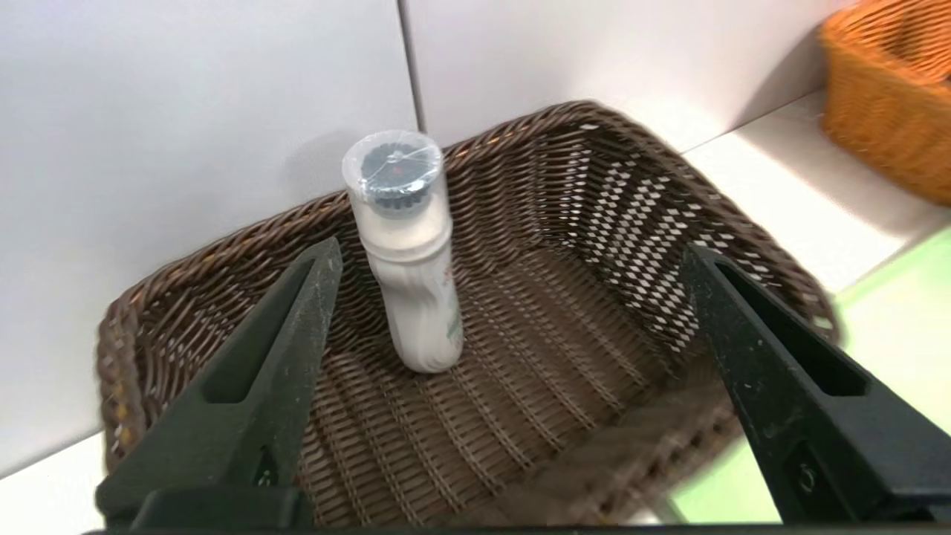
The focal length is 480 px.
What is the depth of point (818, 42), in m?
0.40
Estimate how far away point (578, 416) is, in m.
0.28
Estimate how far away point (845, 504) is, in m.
0.07
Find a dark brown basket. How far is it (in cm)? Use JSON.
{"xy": [594, 223], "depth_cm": 32.2}
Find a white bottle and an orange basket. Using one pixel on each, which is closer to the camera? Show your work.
White bottle: at (411, 267), depth ≈ 21.2 cm
Orange basket: at (884, 111), depth ≈ 35.6 cm
Depths: 21.2 < 35.6
Closer: white bottle
